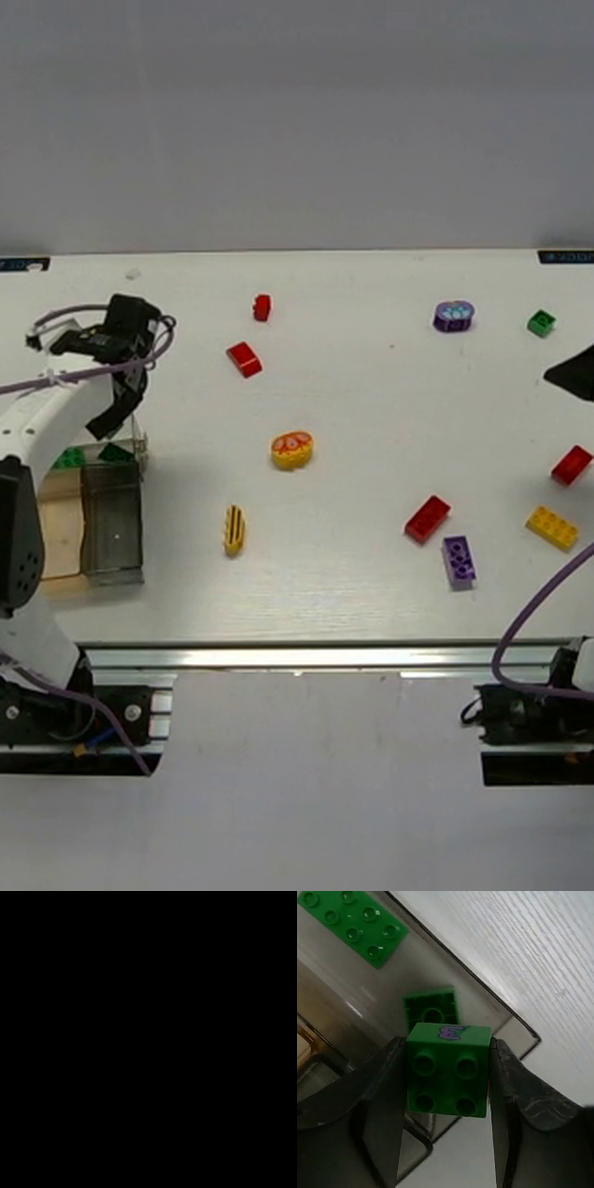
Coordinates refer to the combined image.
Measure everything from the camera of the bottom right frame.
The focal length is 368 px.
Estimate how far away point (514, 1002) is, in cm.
24.4
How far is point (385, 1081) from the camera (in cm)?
10.0
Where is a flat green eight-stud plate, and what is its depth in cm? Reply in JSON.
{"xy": [352, 915], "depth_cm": 22.1}
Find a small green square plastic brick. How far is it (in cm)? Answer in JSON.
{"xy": [448, 1050], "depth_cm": 13.6}
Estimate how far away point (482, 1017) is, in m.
0.24
